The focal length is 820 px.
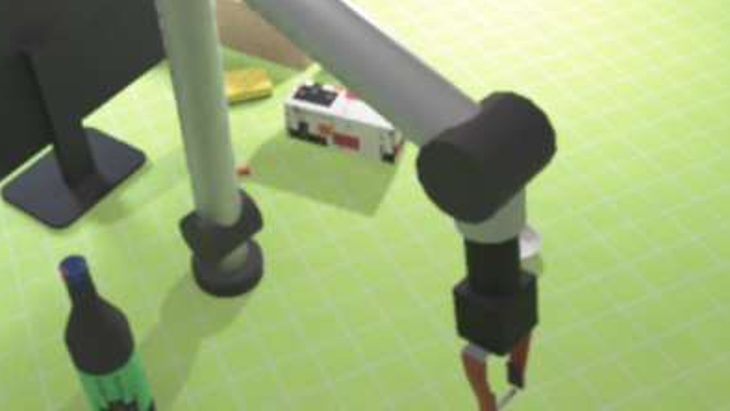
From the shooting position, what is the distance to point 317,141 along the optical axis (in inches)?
55.93

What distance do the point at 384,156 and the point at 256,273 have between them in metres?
0.332

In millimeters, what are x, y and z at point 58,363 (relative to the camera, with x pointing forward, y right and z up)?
(1095, -426, -221)

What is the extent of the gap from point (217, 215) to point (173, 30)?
0.292 metres

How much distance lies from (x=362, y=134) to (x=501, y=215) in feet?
2.188

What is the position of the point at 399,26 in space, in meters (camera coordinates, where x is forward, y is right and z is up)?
(1.687, 0.065, 0.363)

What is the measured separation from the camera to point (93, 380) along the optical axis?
3.003 ft

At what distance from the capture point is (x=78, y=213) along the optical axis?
4.225 feet

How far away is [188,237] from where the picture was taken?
1138mm

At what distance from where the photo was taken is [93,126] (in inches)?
57.03

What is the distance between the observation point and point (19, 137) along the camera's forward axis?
1215mm

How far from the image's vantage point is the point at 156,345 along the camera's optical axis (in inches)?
44.17

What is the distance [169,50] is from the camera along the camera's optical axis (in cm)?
91.1
